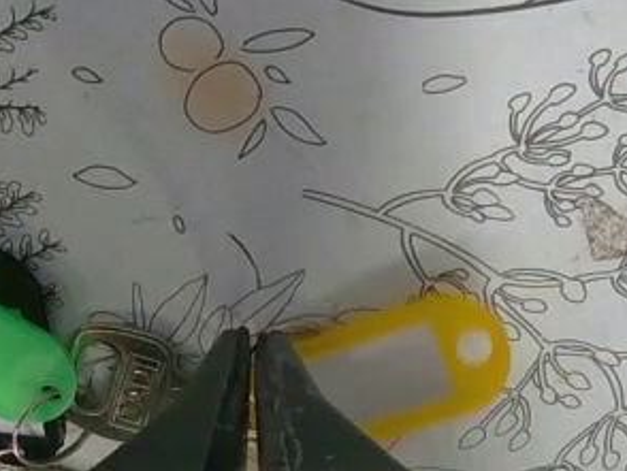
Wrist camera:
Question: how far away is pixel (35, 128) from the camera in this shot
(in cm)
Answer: 13.4 cm

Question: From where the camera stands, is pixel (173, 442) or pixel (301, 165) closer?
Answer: Pixel (173, 442)

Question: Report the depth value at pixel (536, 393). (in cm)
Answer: 16.7 cm

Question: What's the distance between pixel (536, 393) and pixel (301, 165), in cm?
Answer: 6.8 cm

